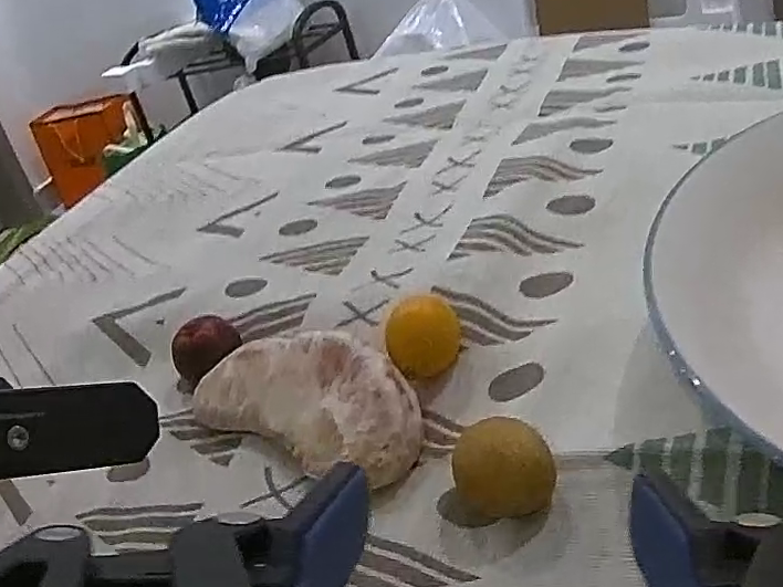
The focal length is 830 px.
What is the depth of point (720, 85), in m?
0.388
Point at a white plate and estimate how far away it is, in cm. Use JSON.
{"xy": [747, 255], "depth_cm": 24.3}
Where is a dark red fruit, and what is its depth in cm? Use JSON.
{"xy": [206, 339], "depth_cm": 28.1}
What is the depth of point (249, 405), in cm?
25.4
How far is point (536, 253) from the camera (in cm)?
29.7
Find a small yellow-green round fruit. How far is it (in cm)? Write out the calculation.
Position in the image: (501, 464)
Endpoints: (451, 467), (555, 467)
Apparent size = 555 - 451 = 104 px
Actual size: about 2.6 cm
Depth = focal length * actual size / apparent size = 830 * 2.6 / 104 = 20.8 cm
